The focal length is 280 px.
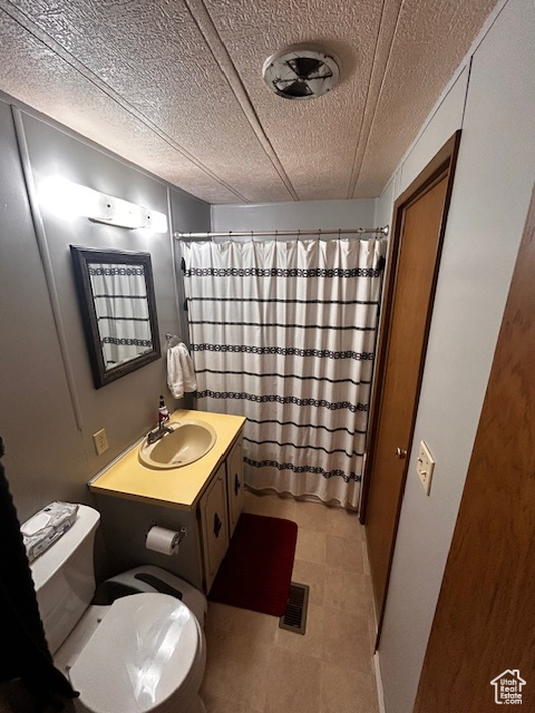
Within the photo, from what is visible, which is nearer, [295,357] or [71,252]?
[71,252]

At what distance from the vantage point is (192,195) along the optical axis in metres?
2.10

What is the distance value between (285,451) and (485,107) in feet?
6.97

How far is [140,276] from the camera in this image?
1.65 metres

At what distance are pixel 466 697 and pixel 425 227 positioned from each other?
4.40ft

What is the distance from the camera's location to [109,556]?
5.06ft

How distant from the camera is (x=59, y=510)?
1.12m

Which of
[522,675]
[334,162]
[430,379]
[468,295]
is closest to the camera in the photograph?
[522,675]

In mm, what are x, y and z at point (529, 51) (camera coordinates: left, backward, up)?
(-469, -504, 544)

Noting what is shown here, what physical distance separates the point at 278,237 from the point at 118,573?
2.48 meters

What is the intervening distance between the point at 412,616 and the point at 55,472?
4.79 feet

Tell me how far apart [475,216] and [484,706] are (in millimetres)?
989

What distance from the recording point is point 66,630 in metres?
1.10

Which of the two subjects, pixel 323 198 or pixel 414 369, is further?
pixel 323 198

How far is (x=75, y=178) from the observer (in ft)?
3.98

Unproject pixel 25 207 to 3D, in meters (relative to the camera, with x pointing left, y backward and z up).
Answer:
(0.88, -1.02, 0.54)

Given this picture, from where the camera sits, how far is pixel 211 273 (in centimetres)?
200

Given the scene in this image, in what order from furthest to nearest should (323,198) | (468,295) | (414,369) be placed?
1. (323,198)
2. (414,369)
3. (468,295)

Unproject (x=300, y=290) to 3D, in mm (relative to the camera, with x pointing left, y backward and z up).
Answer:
(-221, -1896, 445)

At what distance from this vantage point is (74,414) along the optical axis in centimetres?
126

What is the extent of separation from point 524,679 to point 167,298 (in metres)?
2.04

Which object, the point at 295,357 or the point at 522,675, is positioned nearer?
the point at 522,675

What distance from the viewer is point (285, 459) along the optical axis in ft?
7.47
